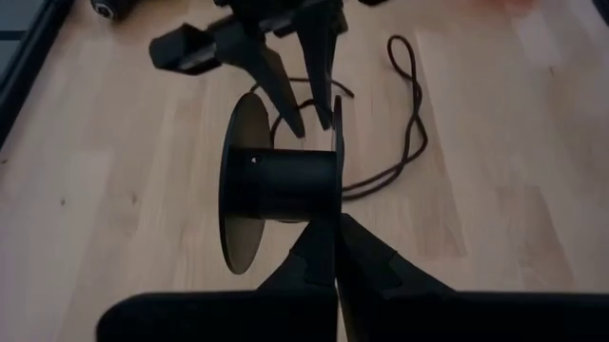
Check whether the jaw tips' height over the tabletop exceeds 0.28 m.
no
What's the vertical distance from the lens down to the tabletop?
roughly 0.277 m
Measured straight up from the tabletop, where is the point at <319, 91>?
roughly 0.115 m
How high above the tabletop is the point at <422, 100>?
roughly 0.000 m
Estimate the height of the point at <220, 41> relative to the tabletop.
roughly 0.135 m
